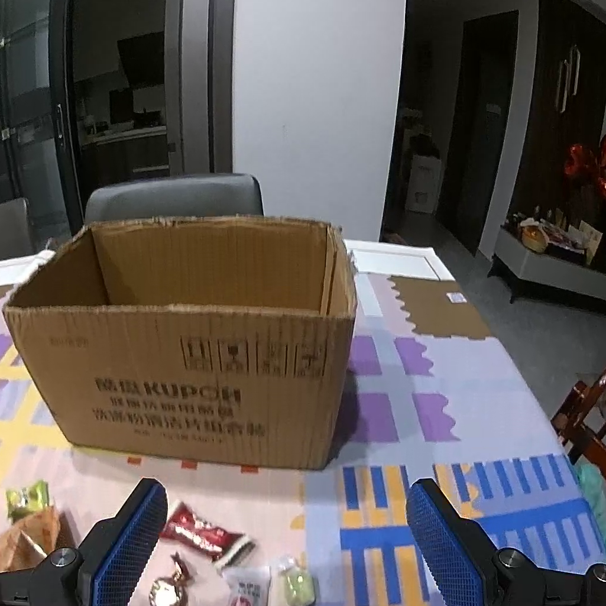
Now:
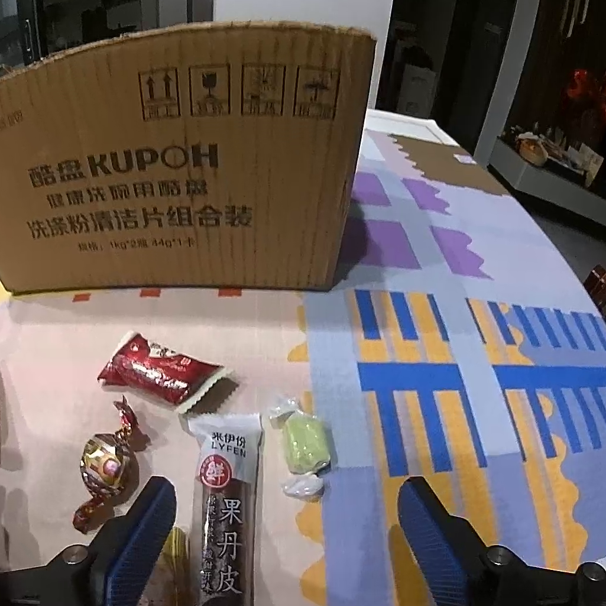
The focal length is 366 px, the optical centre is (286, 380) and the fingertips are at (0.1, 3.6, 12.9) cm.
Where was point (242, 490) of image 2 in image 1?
out of view
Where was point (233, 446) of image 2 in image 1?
[252, 590]
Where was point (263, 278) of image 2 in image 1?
[274, 463]
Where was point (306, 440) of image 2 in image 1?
[299, 586]
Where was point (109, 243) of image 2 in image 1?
[158, 433]
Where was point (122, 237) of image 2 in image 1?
[169, 432]
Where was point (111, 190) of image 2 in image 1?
[161, 405]
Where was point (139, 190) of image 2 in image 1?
[183, 408]
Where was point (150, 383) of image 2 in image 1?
[196, 546]
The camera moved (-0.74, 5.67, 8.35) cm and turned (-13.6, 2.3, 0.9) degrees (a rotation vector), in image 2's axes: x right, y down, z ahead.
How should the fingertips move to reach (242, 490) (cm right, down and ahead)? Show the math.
Same point in image 1: out of view, so can't triangulate
Estimated depth ≈ 14.1 cm
Right of the camera ≈ -1.8 cm
Down from the camera ≈ 4.4 cm
Offset = (right, down, depth) - fingertips = (-1.8, 4.4, 14.1) - (0.1, 3.6, 12.9) = (-1.9, 0.8, 1.2) cm
Would closing now pinch that exact spot? maybe
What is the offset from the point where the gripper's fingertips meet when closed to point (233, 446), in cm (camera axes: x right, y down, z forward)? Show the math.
Same point in image 1: (252, 590)
Lens distortion: too large to triangulate
Estimated depth ≈ 14.9 cm
Right of the camera = (x - centre x) × depth / focal length = (233 - 286) × 14.9 / 366 = -2.2 cm
Down from the camera = (y - centre y) × depth / focal length = (446 - 380) × 14.9 / 366 = 2.7 cm
Offset = (right, down, depth) - fingertips = (-2.2, 2.7, 14.9) - (0.1, 3.6, 12.9) = (-2.3, -0.9, 2.0) cm
Would closing now pinch that exact spot? no
